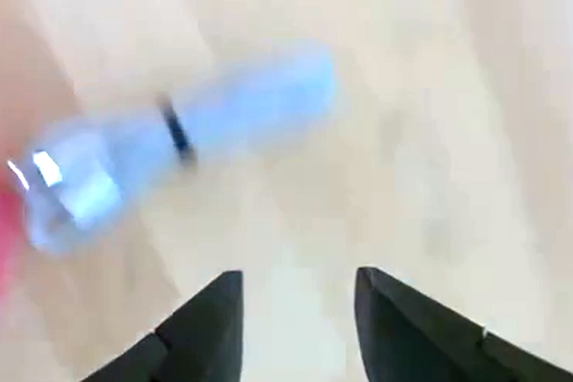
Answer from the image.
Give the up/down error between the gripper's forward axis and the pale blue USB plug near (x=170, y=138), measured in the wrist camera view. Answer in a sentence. The TCP, moving up or down in the tool frame to center on the pale blue USB plug near (x=170, y=138), needs to go 0.014 meters up.
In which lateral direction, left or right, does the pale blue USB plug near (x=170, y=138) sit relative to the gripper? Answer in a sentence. Aligning the TCP with the pale blue USB plug near (x=170, y=138) requires a shift to the left.
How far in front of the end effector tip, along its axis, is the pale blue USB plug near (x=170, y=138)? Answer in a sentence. To be level with the pale blue USB plug near (x=170, y=138), the gripper must still advance 0.079 meters.
